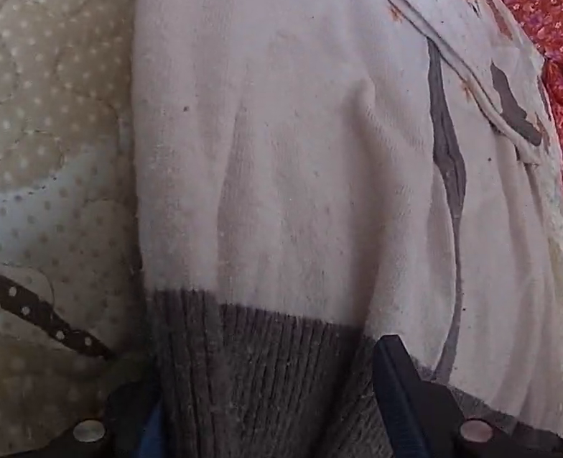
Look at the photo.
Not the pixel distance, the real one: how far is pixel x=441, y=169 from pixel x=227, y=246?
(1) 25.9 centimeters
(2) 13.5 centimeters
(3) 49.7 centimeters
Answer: 2
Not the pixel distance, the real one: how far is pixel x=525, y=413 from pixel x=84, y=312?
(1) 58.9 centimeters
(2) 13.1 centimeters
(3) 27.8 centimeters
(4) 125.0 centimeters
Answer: 3
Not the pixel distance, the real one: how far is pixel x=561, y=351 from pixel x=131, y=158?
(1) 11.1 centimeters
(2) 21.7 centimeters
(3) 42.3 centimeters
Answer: 3
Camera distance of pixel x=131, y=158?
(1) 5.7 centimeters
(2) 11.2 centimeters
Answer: 2
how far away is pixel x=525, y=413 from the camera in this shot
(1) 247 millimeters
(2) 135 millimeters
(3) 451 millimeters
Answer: 1
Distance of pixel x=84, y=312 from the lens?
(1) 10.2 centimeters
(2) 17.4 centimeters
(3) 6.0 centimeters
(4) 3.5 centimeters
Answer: 1
